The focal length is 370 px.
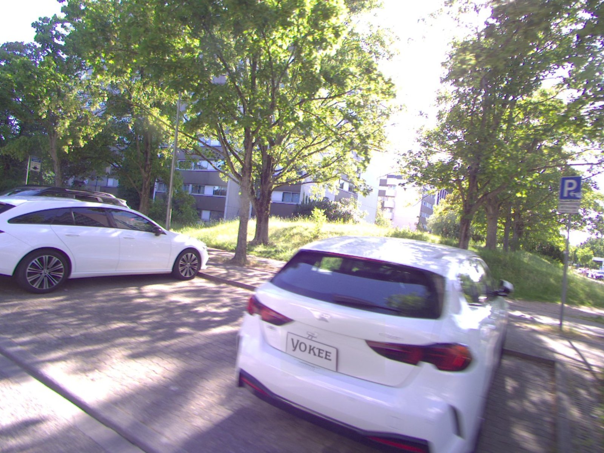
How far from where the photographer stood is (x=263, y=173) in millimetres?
17374

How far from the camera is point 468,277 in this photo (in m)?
2.83

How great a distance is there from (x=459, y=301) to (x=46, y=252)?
19.6 feet

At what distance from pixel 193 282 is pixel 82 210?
2560 mm

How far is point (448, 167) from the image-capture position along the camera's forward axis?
1253cm

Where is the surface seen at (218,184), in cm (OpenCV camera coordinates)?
(-987, -484, 4467)

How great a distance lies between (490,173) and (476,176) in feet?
1.33

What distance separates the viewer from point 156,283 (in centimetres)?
743

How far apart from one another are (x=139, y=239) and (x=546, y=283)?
46.9 feet

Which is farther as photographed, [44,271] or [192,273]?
[192,273]

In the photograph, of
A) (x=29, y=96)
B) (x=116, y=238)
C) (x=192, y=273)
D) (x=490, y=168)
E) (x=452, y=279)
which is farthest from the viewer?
(x=29, y=96)

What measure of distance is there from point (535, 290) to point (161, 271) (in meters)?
12.5

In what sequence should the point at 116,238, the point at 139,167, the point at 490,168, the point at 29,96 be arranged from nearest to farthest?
the point at 116,238
the point at 490,168
the point at 29,96
the point at 139,167

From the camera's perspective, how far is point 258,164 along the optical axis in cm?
1991

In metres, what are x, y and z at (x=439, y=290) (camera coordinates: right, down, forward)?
(0.86, 0.39, 2.30)

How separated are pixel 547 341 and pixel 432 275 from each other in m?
5.03

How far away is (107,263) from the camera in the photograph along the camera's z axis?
6.63 meters

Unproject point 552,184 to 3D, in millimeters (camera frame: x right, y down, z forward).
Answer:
(12135, -1955, 17623)

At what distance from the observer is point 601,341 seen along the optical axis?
259 inches

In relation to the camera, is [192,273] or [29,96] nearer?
[192,273]

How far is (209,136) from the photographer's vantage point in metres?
15.8

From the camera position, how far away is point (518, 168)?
32.5ft

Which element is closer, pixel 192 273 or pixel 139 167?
pixel 192 273
